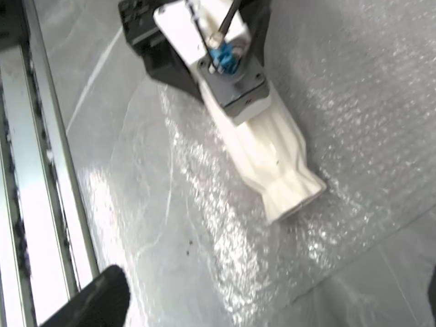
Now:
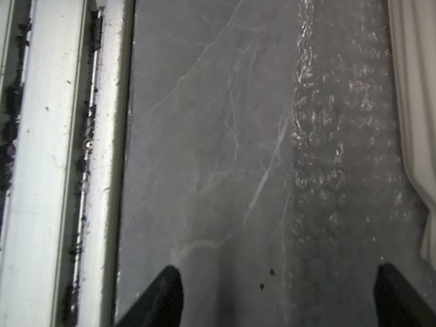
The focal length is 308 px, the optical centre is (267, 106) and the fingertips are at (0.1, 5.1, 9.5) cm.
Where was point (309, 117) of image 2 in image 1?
[186, 157]
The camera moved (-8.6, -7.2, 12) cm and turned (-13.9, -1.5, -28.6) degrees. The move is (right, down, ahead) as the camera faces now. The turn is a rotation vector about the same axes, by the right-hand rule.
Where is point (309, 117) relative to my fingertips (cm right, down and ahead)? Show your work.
In image 1: (186, 157)
Lens distortion: small
With the camera's turn undone = (186, 157) rotated by (13.9, 1.5, 28.6) degrees = (198, 42)
Shift in x = 198 - 309 = -111 px
Pixels from centre = 198 - 267 = -69 px
Depth = (focal length · move right - pixels from centre · move ahead) / shift = (308 · (-8.6) - (-69) · 12) / (-111) = (-2648.8 - (-828)) / (-111) = -1820.8 / (-111) = 16.4 cm
Right of the camera = (x - centre x) · depth / focal length = (309 - 267) · 16.4 / 308 = 2.2 cm
Down from the camera = (y - centre y) · depth / focal length = (117 - 106) · 16.4 / 308 = 0.6 cm
Offset = (right, down, depth) - fingertips = (2.2, 0.6, 16.4) - (0.1, 5.1, 9.5) = (2.1, -4.5, 6.9) cm
Would closing now pinch that exact spot? no
